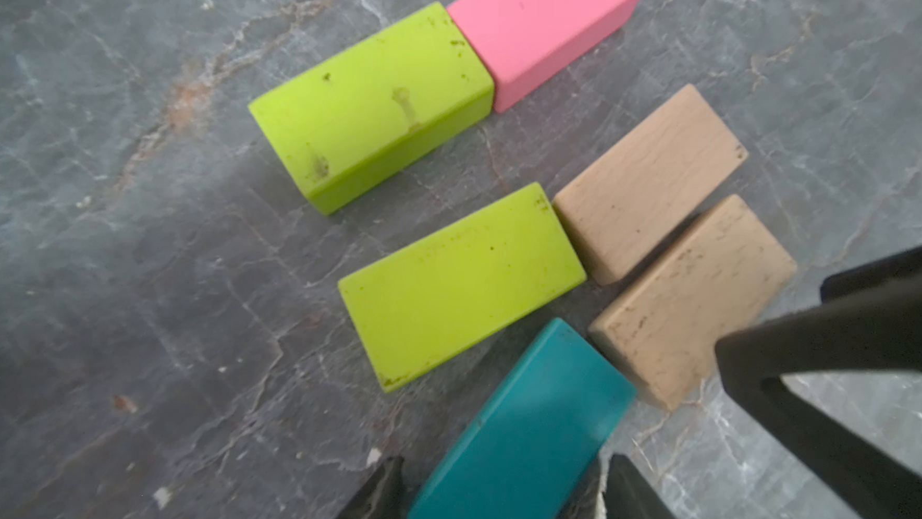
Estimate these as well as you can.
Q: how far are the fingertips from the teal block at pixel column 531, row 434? 2 cm
